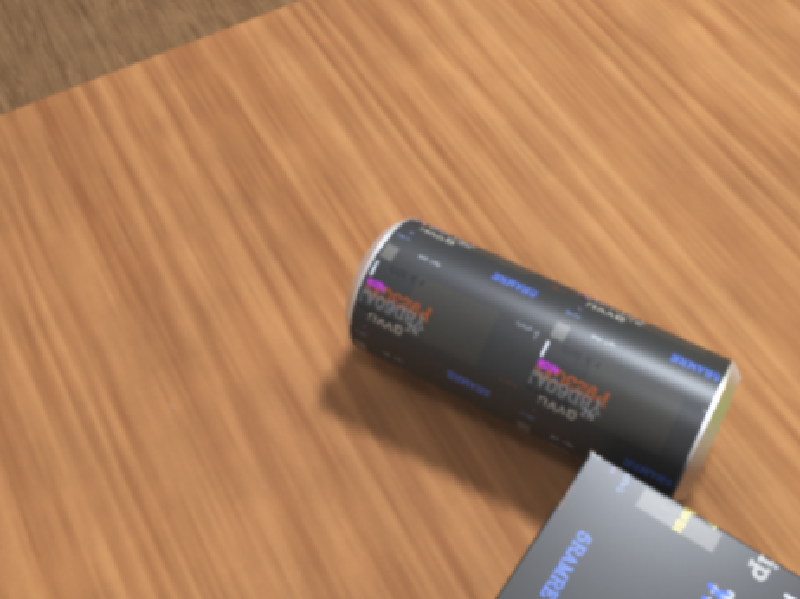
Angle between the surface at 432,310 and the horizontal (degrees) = 32
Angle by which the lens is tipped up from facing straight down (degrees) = 32
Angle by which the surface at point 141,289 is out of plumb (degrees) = 90
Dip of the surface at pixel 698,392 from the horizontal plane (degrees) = 2
